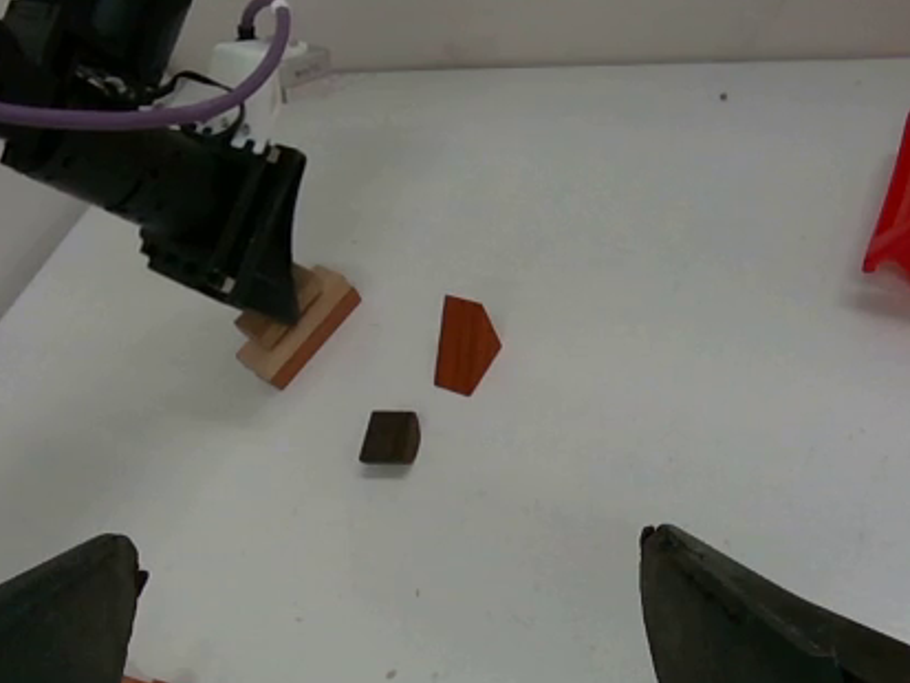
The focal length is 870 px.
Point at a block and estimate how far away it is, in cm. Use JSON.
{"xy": [468, 347], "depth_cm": 53.5}
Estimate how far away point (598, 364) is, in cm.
51.9
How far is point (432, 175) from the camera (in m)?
0.67
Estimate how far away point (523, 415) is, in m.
0.52
